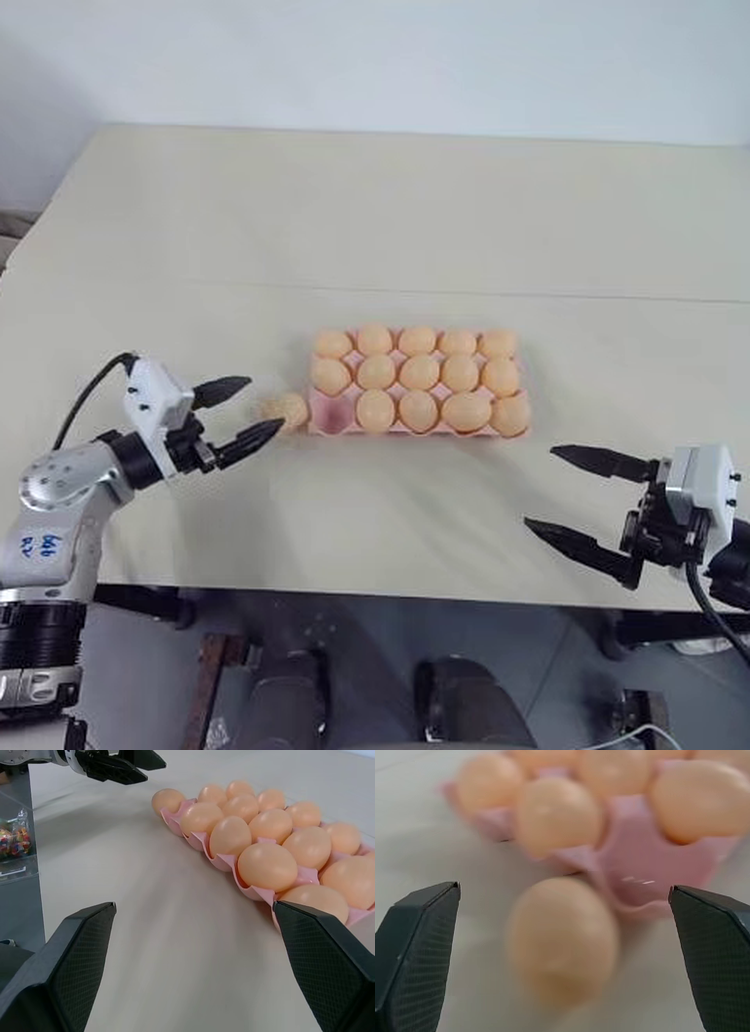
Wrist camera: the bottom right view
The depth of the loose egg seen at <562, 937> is 12 cm.
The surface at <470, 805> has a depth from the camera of 20 cm.
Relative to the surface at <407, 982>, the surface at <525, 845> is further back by 12 cm.
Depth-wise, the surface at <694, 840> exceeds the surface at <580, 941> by 6 cm.
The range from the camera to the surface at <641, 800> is 18 cm.
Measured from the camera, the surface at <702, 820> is 17 cm away.
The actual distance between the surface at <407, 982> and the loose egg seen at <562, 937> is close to 6 cm.
